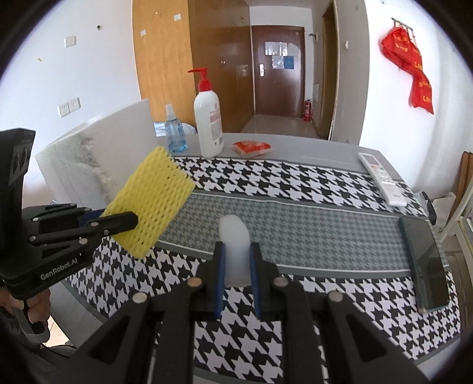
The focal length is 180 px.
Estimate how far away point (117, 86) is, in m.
1.015
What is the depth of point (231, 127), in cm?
223.9
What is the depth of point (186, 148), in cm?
44.6
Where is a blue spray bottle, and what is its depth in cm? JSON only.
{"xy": [174, 134], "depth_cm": 40.7}
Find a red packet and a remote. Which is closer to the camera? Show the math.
Red packet: at (251, 147), depth: about 36.7 cm
Remote: at (381, 177), depth: about 27.1 cm
Comparison: 27.1 < 36.7
Answer: remote
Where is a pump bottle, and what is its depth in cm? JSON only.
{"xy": [209, 124], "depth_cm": 34.1}
